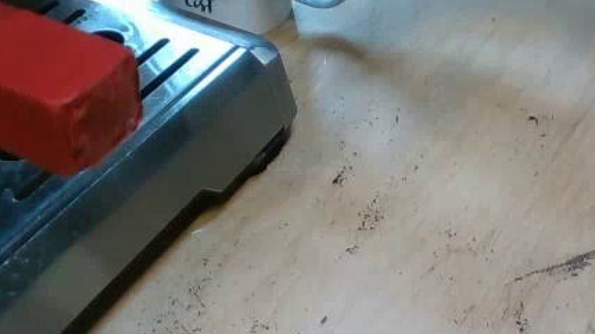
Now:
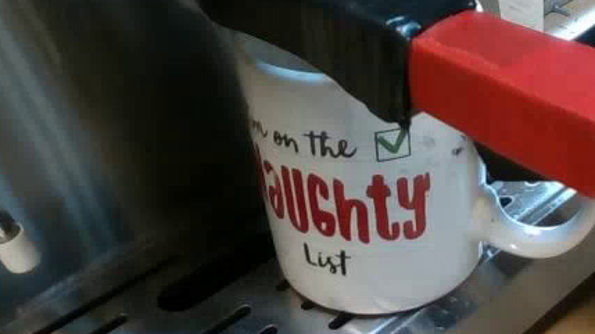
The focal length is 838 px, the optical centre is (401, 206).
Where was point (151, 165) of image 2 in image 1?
out of view
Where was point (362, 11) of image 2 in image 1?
out of view
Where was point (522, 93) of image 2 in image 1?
out of view
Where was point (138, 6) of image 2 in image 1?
out of view
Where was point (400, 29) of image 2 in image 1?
out of view
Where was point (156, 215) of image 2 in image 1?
out of view
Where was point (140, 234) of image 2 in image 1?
out of view
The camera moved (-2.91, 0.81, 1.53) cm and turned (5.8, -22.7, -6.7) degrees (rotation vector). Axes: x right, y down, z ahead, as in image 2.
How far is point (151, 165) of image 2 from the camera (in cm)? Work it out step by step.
Match in image 1: out of view, so can't triangulate
Depth ≈ 32.7 cm
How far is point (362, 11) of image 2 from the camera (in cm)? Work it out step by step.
Match in image 1: out of view, so can't triangulate
Depth ≈ 16.6 cm
